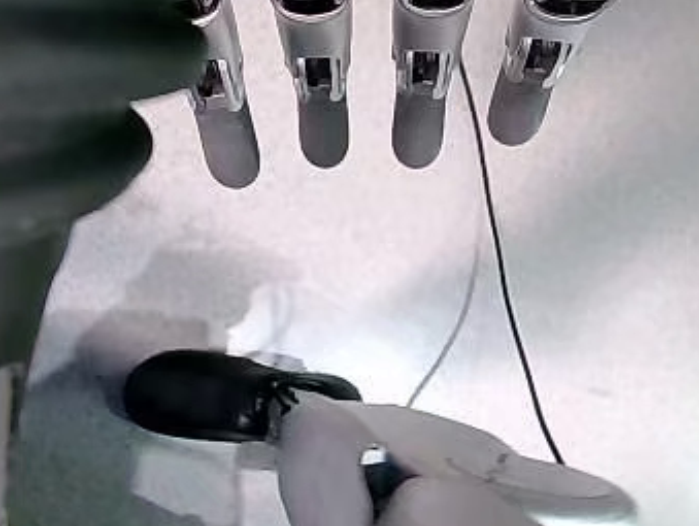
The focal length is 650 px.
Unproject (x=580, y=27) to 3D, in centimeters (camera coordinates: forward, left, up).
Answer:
(13.6, -4.7, 4.7)

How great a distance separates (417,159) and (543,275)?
0.399m

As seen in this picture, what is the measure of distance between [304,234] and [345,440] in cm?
40.2

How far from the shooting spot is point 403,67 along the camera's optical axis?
0.552 feet

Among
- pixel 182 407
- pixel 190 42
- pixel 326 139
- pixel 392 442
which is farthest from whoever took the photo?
pixel 182 407

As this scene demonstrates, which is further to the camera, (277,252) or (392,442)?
(277,252)

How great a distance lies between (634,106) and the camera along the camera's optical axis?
594 millimetres

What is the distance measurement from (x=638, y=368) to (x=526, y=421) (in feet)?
0.367

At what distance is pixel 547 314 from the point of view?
56.4 centimetres

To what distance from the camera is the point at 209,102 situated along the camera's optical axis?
0.519 ft

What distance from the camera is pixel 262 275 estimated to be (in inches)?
21.46

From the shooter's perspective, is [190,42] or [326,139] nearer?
[190,42]

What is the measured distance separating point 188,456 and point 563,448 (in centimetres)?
31.7

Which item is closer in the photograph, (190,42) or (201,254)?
(190,42)

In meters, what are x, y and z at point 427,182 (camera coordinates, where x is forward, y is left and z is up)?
(0.567, -0.067, 0.069)

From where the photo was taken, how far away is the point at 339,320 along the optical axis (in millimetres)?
548

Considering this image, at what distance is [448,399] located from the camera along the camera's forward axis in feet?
1.804

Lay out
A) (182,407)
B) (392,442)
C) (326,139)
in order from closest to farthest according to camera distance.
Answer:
(392,442) → (326,139) → (182,407)

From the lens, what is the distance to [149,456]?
1.691 ft

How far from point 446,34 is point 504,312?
0.433 metres

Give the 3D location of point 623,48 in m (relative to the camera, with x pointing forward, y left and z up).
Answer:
(0.598, -0.245, 0.191)

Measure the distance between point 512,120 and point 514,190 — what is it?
1.354 ft

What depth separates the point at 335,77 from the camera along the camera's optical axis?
0.167m
